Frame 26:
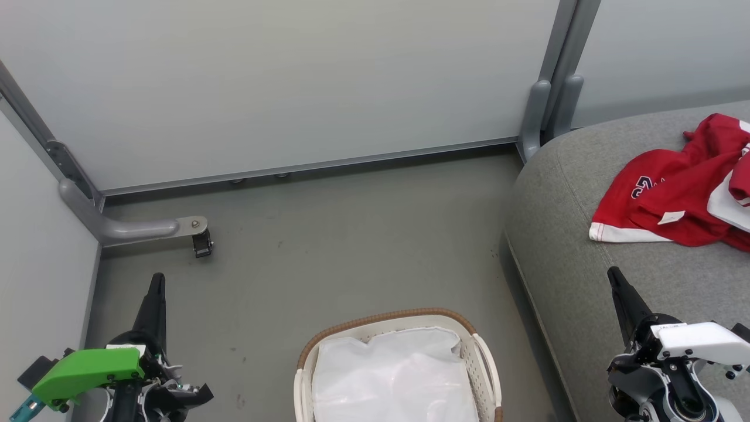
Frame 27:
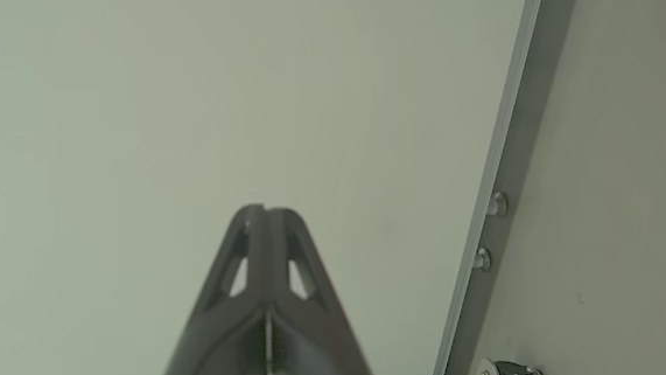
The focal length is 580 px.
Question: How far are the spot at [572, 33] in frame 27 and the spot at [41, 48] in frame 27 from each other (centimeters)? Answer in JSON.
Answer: {"result_cm": 63.5}

